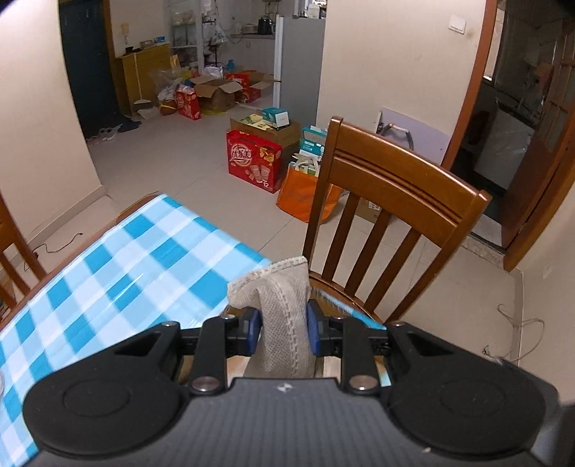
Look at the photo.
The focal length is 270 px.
1. Find the real distance, not the image one, between the spot at pixel <301, 403> and the spot at pixel <283, 327>. [cm] A rough figure will do.
Around 7 cm.
2. I'd like to know which is nearer the camera: the spot at pixel <100, 183> or the spot at pixel <148, 151>.
The spot at pixel <100, 183>.
3. I'm trying to tell which is farther from the camera, the spot at pixel <283, 327> or the spot at pixel <376, 178>.
The spot at pixel <376, 178>.
4. Tell me how far into the scene the spot at pixel <301, 403> sits, measured from the camera. [cm] A rough figure will do.
Around 5 cm.
5. Is it more than 220 cm from the camera to the spot at pixel <439, 334>? Answer yes or no.
No.
